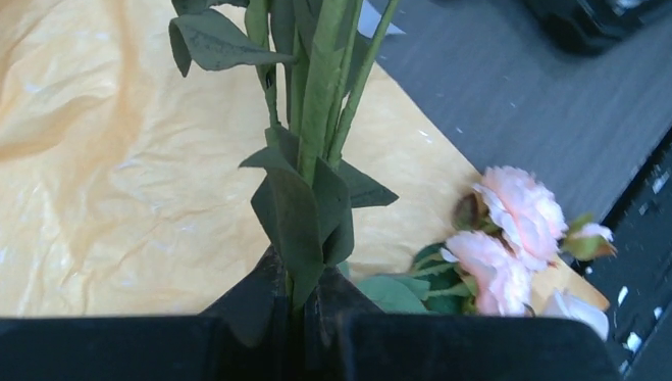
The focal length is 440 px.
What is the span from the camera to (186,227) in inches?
13.14

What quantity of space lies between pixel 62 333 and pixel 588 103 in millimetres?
416

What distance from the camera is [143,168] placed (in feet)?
1.053

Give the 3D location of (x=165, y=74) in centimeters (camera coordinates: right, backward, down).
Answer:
(-12.4, -31.0, -8.4)

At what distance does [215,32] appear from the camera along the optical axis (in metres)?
0.110

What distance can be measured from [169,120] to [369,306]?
277 millimetres

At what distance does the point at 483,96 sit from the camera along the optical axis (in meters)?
0.369

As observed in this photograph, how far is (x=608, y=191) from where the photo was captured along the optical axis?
36.1 centimetres

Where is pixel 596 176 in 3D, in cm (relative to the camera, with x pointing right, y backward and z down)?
(20.5, -36.2, -1.1)

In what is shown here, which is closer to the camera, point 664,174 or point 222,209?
point 222,209

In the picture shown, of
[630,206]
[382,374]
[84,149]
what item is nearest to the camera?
[382,374]

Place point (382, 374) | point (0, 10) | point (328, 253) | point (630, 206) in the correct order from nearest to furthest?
point (382, 374) → point (328, 253) → point (0, 10) → point (630, 206)

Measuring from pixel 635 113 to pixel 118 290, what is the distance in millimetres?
435

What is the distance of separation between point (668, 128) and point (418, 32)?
21.4 cm

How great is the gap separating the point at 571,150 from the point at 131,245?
0.356 m

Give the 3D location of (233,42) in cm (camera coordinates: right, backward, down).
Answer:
(-2.6, -10.8, -3.7)

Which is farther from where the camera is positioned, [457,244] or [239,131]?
[239,131]

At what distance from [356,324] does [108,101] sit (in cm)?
34.9

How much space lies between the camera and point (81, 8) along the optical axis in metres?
0.305

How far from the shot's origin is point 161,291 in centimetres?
32.9

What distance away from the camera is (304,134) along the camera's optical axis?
0.095 meters

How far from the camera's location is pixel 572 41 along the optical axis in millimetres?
357

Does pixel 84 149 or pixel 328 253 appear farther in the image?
pixel 84 149
